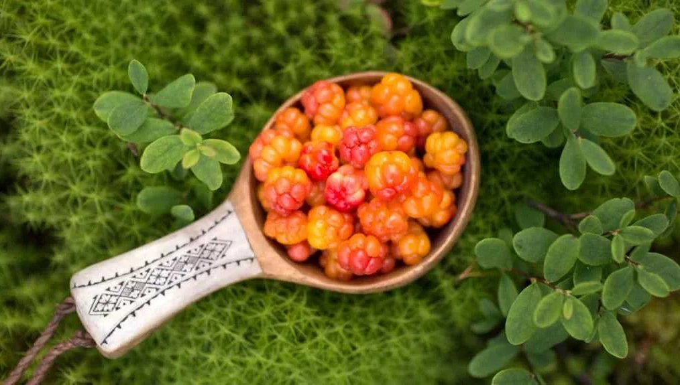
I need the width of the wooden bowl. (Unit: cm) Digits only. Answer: 9.6
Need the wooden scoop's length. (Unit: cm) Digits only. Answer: 18.8
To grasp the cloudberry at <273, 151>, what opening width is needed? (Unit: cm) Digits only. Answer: 2.2
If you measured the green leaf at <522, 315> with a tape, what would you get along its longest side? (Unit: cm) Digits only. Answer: 2.5
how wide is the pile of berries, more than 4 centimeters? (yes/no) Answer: Yes
